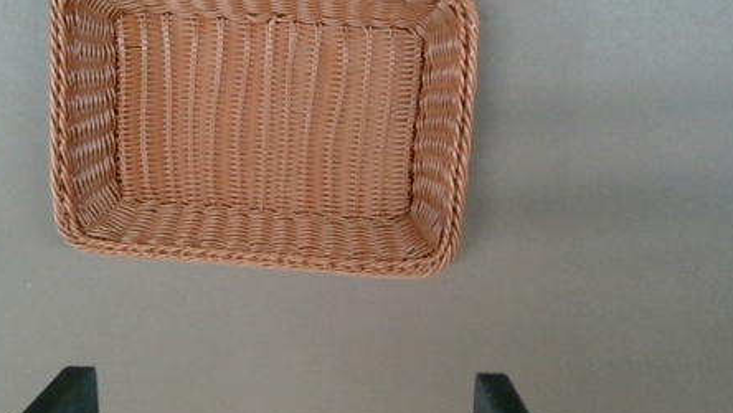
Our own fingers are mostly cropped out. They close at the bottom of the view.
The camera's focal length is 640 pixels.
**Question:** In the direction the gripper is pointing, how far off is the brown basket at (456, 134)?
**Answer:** 36.4 cm

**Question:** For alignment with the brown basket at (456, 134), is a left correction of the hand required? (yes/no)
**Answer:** no

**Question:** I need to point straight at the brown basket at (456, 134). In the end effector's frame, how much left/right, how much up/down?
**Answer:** right: 11.5 cm, up: 5.6 cm

